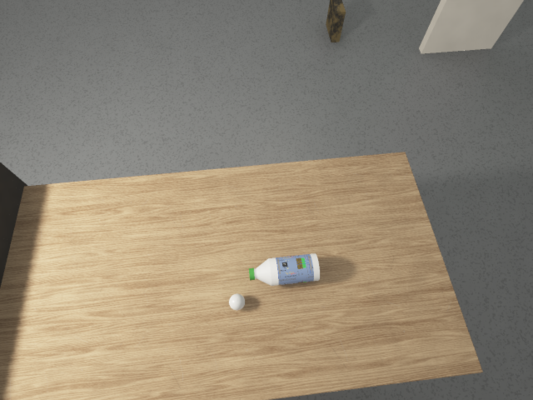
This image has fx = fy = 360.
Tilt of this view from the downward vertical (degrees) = 28
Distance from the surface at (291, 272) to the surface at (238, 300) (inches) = 6
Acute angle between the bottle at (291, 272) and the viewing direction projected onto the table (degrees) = 83
